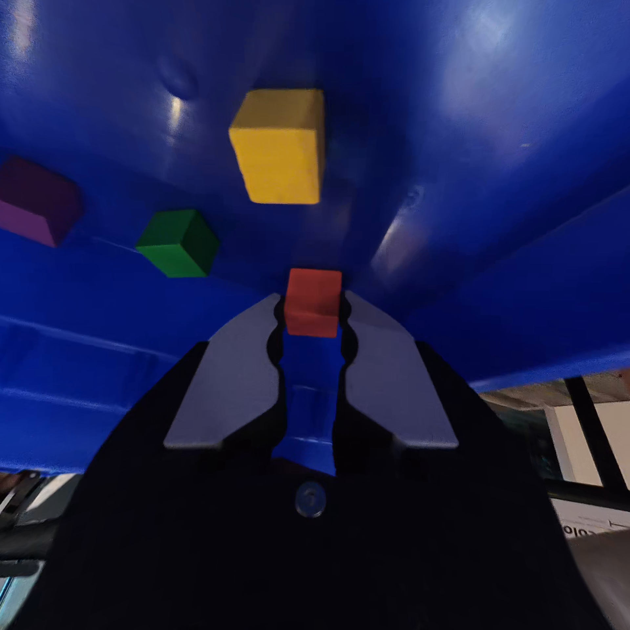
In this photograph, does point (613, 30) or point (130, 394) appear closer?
point (613, 30)

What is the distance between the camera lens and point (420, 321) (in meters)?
0.152

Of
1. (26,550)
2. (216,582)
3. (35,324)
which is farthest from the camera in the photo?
(26,550)

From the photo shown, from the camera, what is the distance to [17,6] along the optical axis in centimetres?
6.2

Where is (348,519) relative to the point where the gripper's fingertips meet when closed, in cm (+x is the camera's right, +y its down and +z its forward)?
(0.7, 4.5, -9.7)

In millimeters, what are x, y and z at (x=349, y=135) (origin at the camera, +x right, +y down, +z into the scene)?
(10, -53, 79)

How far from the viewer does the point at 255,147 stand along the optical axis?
0.208 feet

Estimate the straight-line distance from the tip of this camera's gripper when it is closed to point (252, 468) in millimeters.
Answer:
97

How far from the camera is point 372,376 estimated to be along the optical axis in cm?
8.0

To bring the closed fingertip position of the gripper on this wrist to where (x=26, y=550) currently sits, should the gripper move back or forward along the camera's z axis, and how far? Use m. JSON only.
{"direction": "forward", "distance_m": 0.277}

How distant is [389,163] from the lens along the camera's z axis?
8.4 centimetres

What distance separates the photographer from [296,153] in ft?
0.209

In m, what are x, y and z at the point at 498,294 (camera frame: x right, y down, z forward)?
(0.078, -0.009, 0.112)

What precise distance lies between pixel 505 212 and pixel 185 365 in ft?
0.398

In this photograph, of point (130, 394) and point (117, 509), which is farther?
point (130, 394)

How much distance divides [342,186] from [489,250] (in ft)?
0.224

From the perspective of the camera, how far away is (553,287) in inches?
3.70

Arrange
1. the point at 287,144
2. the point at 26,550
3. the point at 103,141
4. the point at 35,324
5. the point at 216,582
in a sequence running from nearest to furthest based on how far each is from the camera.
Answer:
the point at 216,582
the point at 287,144
the point at 103,141
the point at 35,324
the point at 26,550

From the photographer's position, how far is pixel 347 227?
10.9 cm

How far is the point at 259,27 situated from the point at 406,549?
110 millimetres

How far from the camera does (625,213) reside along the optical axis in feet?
0.264

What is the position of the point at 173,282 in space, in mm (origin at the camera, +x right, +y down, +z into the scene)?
(-76, -17, 142)

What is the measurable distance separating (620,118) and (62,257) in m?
0.206

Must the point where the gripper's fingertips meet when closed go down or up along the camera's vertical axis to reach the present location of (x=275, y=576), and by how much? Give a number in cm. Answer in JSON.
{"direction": "down", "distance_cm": 4.9}

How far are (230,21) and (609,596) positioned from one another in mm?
374

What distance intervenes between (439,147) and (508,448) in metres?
0.083
